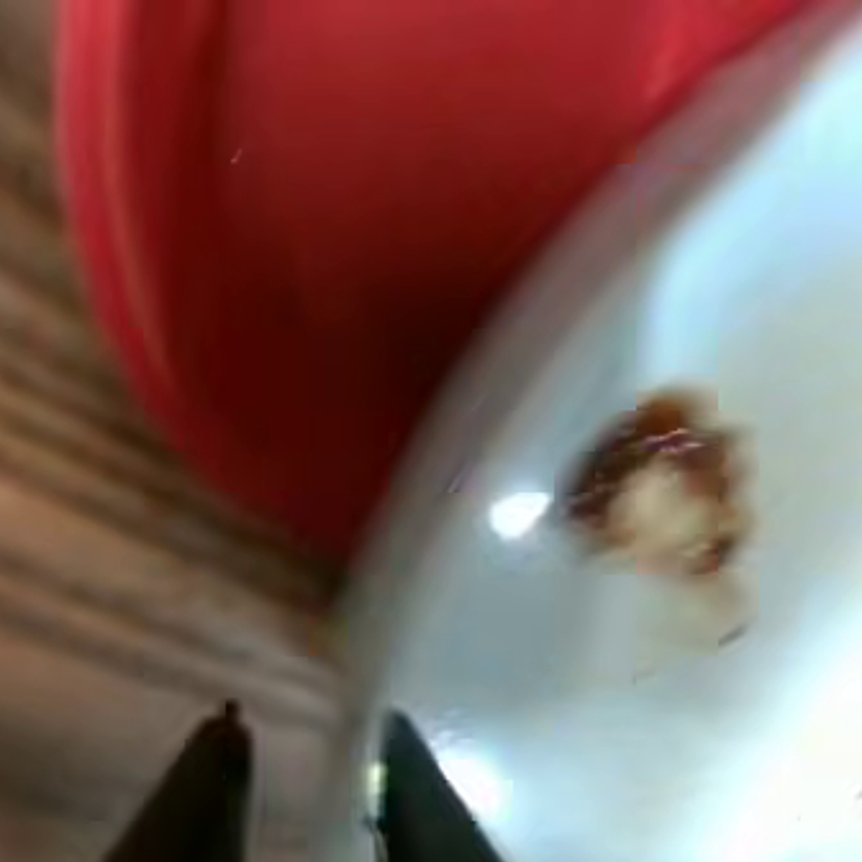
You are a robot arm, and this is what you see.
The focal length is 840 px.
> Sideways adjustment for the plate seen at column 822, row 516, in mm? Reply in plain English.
The left/right displacement of the plate seen at column 822, row 516 relative to the tool tip is 78 millimetres right.
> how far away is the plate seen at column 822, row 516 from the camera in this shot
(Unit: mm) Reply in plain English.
Measured from the camera, the plate seen at column 822, row 516 is 124 millimetres away.
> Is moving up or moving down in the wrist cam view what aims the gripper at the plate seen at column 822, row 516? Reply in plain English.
In my own camera frame, to point at the plate seen at column 822, row 516 I have to go up.
